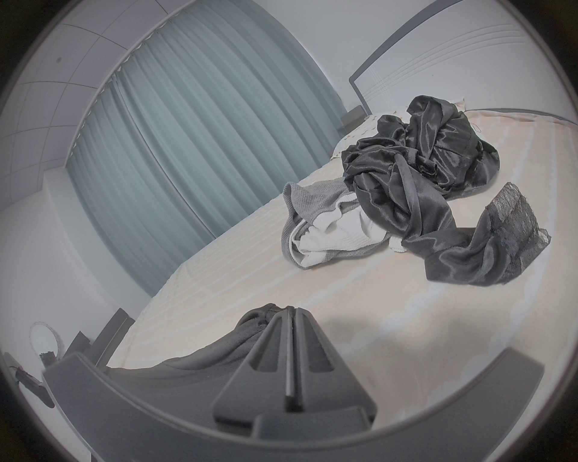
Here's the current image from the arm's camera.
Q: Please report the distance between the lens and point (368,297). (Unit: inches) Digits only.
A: 5.7
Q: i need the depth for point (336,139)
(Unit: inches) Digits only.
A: 50.9
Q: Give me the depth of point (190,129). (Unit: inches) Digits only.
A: 42.8
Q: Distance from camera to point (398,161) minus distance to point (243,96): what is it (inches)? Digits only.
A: -34.8
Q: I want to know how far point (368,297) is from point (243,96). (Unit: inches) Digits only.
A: 61.6
